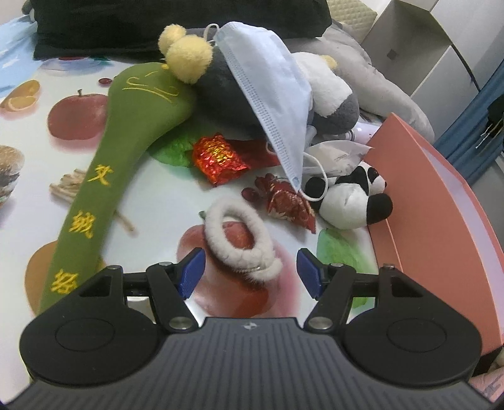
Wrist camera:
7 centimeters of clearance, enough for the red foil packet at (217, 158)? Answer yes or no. Yes
